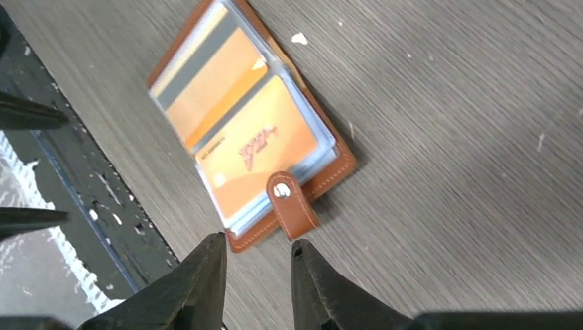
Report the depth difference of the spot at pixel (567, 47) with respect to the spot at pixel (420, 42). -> -1.2 inches.
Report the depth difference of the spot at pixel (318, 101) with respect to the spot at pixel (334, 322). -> 7.5 inches.
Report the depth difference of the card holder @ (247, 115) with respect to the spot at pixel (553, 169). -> 2.6 inches.
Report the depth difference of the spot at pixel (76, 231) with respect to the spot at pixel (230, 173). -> 4.5 inches.
